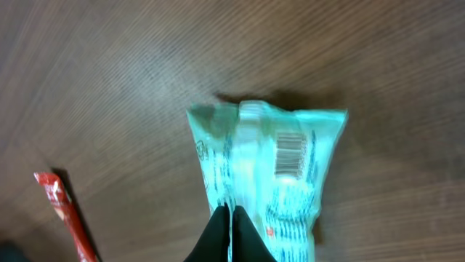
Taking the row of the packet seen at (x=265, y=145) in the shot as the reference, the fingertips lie below it.
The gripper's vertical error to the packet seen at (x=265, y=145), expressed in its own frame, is 0.016 m up.
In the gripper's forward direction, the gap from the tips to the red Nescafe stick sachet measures 0.135 m.
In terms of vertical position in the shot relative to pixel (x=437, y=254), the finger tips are further up.
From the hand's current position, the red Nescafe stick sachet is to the left.
